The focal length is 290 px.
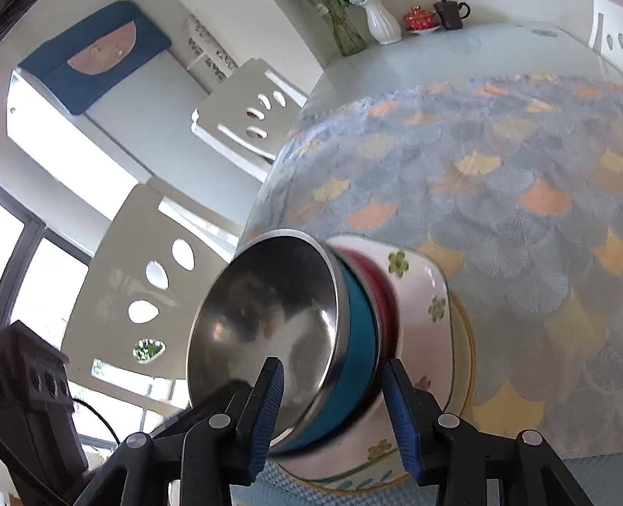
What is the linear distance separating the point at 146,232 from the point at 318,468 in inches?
16.92

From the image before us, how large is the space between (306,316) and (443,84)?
1.602ft

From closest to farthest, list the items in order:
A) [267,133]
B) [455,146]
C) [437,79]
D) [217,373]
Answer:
1. [217,373]
2. [455,146]
3. [437,79]
4. [267,133]

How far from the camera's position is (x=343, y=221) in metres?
0.334

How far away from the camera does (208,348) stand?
17.3 cm

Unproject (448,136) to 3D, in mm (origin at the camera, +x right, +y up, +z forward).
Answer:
(177, 162, 331)

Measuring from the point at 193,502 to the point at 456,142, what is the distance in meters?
0.402

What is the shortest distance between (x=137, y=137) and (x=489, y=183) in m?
1.036

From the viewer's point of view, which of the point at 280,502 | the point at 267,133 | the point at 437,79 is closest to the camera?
the point at 280,502

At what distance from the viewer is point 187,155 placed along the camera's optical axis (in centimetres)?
101.3

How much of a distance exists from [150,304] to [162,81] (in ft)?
3.158

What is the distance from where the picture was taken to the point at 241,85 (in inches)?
24.46

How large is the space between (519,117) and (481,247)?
0.238 meters

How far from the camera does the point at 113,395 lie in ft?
1.043

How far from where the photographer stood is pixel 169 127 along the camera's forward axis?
3.062 feet

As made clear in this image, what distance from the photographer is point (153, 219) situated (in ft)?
1.424

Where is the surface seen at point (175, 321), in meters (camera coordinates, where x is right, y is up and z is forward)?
(-0.228, -0.107, 0.431)

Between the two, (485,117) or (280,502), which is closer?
(280,502)

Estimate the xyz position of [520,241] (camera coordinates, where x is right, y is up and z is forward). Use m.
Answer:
(0.187, 0.017, 0.210)

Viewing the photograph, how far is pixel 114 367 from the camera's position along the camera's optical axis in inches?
13.29

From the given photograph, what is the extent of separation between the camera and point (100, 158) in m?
0.749

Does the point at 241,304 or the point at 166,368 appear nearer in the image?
the point at 241,304

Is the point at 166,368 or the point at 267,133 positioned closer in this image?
the point at 166,368
